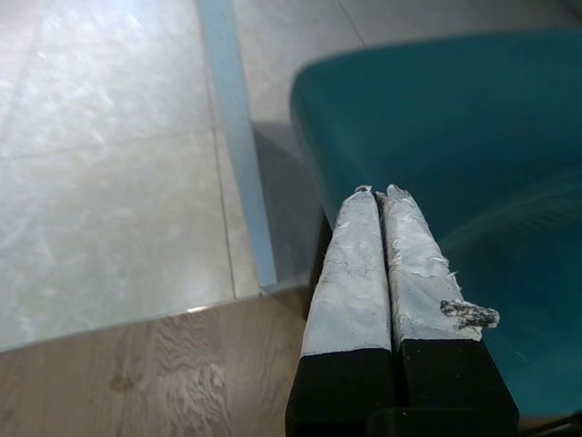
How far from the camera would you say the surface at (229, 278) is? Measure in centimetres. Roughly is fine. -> ~104 cm
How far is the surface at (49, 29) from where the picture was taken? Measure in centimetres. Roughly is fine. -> ~185 cm
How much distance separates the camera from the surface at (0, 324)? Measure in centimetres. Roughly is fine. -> ~99 cm
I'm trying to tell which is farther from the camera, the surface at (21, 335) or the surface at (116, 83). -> The surface at (116, 83)
